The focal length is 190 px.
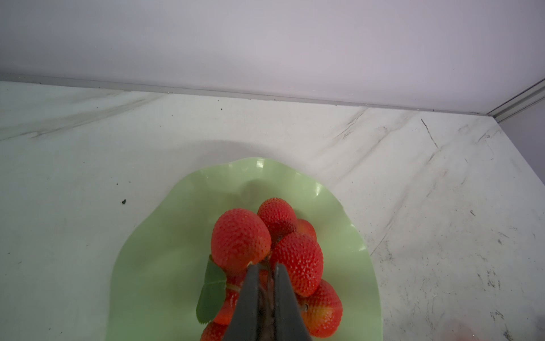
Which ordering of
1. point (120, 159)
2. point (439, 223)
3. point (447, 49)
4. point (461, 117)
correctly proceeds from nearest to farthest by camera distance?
point (120, 159), point (439, 223), point (447, 49), point (461, 117)

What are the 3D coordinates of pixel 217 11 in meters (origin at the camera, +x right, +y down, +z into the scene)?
(-0.067, -0.190, 0.251)

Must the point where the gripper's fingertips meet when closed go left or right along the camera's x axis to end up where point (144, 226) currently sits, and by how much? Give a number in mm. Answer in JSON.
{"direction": "left", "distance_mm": 103}

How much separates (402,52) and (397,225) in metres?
0.282

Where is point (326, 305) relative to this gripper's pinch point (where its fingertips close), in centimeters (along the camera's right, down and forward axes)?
(4.1, 3.9, 4.0)

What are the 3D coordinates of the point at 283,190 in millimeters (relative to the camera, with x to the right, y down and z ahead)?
(17, 25, 223)

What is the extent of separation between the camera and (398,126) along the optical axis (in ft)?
1.315

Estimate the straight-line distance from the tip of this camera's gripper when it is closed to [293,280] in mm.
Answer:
44

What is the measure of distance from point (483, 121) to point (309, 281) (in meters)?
0.669

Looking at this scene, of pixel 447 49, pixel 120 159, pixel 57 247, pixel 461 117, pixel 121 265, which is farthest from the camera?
pixel 461 117

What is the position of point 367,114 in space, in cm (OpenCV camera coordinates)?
(20.4, -10.1, 39.3)

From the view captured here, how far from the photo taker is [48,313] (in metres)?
0.168

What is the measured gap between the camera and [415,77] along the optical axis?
39.8 centimetres

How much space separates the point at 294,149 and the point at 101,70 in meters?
0.315

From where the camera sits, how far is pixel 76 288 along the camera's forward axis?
0.179 metres

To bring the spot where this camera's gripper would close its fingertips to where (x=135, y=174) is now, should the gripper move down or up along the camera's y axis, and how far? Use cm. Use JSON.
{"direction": "up", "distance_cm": 4.3}

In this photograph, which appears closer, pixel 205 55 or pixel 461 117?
pixel 205 55

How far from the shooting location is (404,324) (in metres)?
0.235

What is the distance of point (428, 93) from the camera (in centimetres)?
44.8

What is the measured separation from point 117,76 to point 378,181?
0.453 m

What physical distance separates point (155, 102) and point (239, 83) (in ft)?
0.461

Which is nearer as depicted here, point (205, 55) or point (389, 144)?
point (205, 55)

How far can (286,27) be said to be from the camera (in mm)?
280

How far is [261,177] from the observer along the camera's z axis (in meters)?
0.218

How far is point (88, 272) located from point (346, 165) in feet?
1.147

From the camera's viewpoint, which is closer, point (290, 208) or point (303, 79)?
point (290, 208)

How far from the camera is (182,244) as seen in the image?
0.188 m
